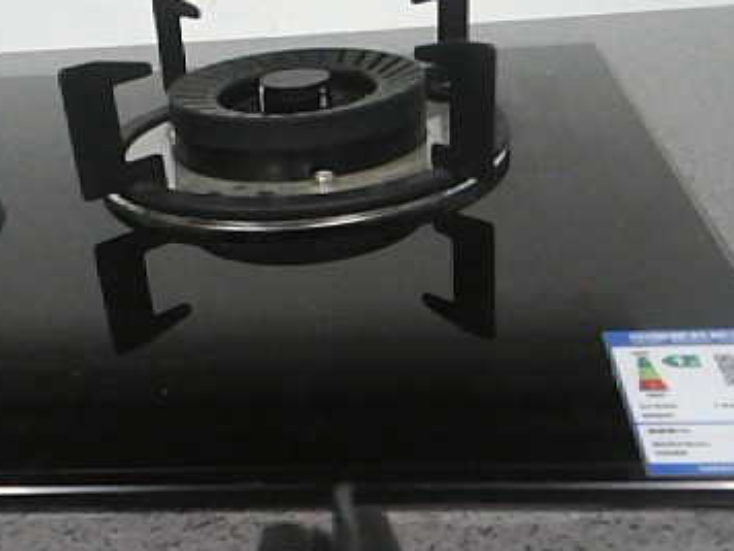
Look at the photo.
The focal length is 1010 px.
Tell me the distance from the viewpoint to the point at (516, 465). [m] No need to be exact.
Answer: 0.24 m.
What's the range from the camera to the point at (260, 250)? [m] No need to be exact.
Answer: 0.36 m.
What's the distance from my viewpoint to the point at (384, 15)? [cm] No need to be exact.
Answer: 71 cm.
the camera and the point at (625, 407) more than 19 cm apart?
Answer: Yes.
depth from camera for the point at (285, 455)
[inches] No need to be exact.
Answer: 10 in.
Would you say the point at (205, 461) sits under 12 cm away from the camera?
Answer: No.
